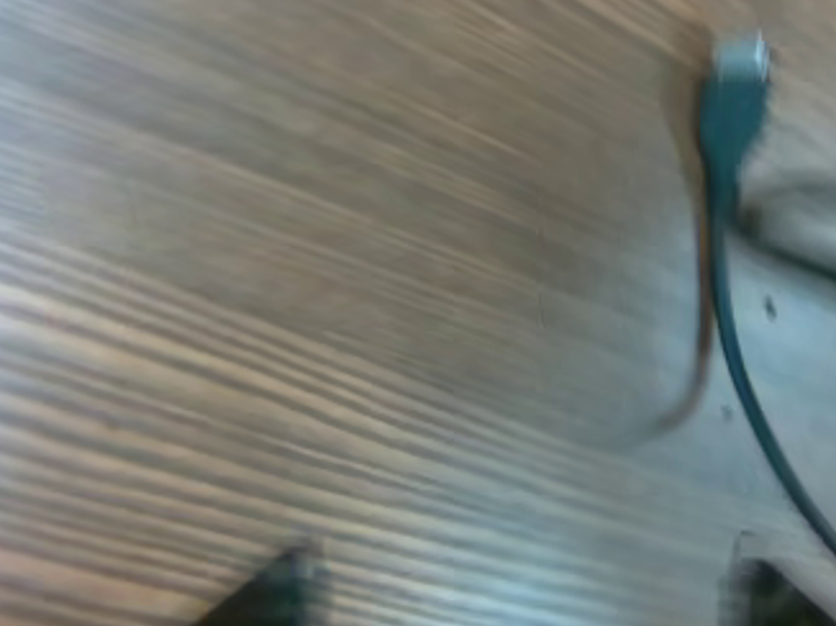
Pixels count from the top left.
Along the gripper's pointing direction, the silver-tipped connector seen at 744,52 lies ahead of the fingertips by 0.191 metres.
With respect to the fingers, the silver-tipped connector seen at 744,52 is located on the right.
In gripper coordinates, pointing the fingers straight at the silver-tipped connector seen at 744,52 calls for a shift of 0.064 metres to the right and 0.028 metres up.
